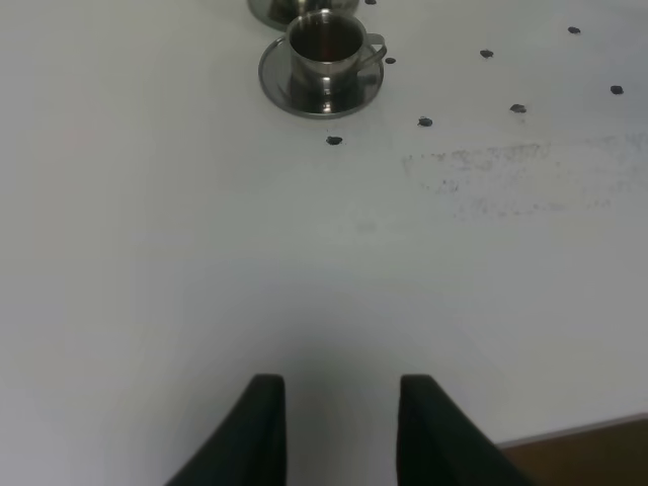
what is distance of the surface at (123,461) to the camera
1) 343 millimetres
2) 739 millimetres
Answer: 1) 343 millimetres
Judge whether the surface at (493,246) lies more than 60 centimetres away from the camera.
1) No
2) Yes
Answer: 1) No
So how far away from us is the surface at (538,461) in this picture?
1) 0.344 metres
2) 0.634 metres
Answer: 1) 0.344 metres
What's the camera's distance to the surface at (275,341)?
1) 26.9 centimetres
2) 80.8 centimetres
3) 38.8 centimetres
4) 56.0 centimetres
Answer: 3) 38.8 centimetres
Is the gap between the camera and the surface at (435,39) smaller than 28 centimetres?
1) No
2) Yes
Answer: 1) No
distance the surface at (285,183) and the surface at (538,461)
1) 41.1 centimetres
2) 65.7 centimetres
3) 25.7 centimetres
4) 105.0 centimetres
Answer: 3) 25.7 centimetres
